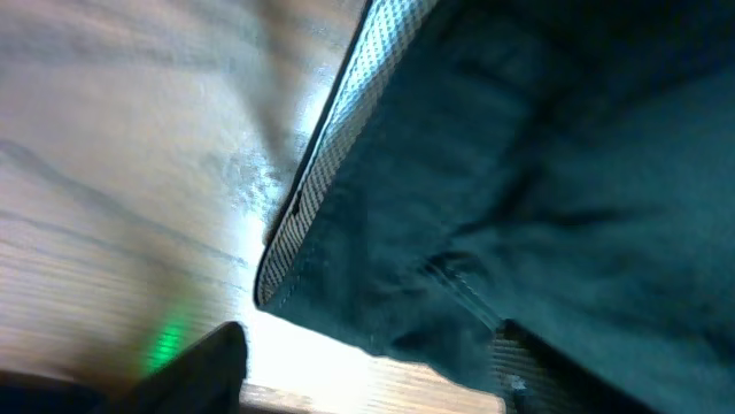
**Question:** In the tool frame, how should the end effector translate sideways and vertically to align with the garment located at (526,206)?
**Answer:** 0.051 m to the right, 0.020 m up.

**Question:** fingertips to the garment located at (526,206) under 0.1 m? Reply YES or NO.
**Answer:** YES.

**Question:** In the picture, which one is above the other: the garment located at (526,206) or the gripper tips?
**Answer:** The garment located at (526,206).

